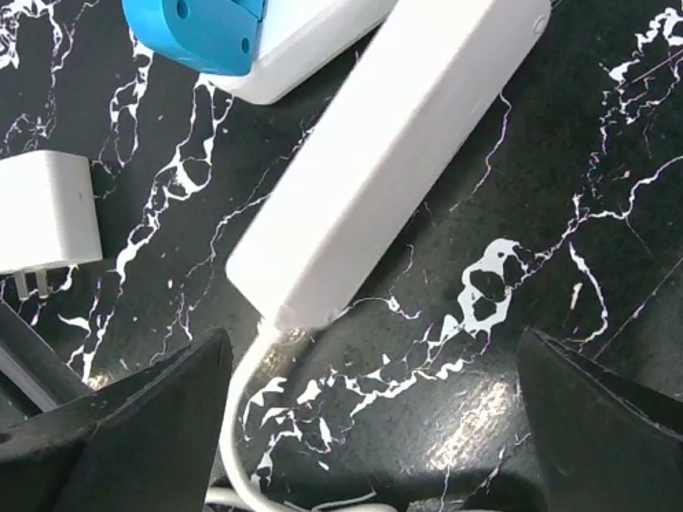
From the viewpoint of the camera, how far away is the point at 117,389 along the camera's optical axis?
0.337 ft

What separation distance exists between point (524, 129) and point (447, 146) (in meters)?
0.036

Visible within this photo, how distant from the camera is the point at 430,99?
0.184m

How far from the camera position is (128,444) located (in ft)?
0.291

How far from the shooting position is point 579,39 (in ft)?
0.693

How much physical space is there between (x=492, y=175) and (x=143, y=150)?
0.180 metres

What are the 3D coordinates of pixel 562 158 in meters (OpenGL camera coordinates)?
(0.090, 0.040, -0.215)

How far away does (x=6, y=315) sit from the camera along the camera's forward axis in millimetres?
329

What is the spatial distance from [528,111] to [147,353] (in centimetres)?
22.4

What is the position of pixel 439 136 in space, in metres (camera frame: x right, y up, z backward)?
(0.037, 0.045, -0.202)

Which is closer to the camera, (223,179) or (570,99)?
(570,99)

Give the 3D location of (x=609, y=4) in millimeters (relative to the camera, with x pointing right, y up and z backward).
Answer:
(106, 100, -207)

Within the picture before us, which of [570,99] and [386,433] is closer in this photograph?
[570,99]

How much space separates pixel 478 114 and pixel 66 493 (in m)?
0.190

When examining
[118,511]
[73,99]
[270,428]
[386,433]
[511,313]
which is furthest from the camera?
[73,99]

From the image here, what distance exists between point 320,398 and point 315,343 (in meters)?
0.026

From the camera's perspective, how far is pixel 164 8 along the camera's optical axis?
6.86 inches

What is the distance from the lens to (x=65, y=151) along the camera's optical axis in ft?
1.010

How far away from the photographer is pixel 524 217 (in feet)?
0.723

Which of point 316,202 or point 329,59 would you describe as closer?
point 316,202

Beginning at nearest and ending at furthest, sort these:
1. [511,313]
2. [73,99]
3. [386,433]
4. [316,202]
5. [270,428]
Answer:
[316,202] < [511,313] < [386,433] < [270,428] < [73,99]

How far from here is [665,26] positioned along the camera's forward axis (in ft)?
0.656

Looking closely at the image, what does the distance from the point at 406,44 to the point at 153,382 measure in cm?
13.8
